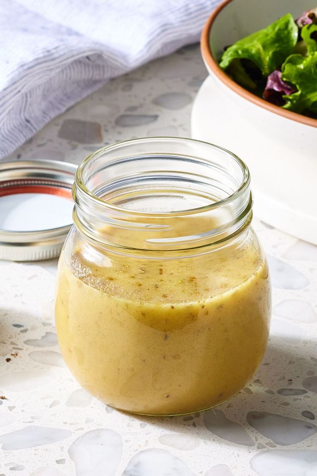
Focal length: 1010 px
1. Looking at the picture, what's the actual width of the glass jar? Measure in cm. A rough figure will do.
8
2. Depth reading at the green lettuce leaf at [265, 45]? Measure in cm. A rough figure will do.
63
